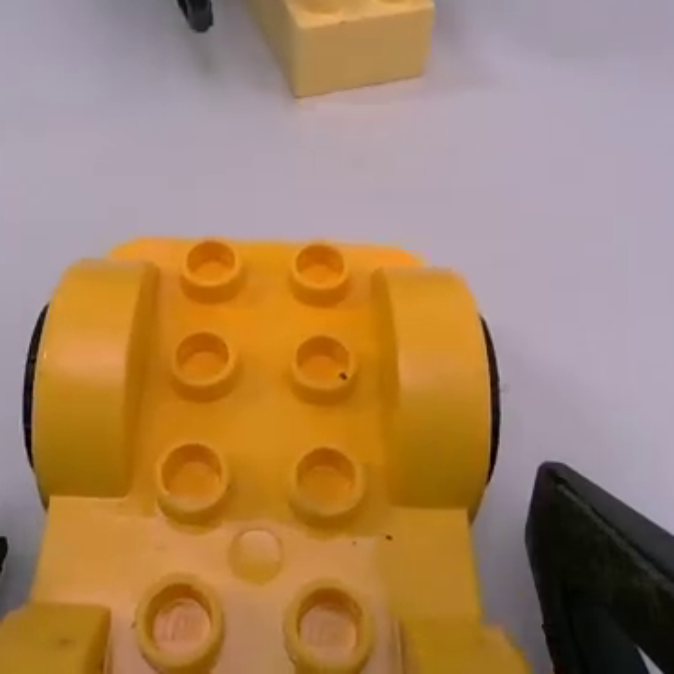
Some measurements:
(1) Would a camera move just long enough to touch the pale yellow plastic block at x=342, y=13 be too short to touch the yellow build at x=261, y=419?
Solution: no
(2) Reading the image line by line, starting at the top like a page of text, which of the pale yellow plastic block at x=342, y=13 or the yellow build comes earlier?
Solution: the pale yellow plastic block
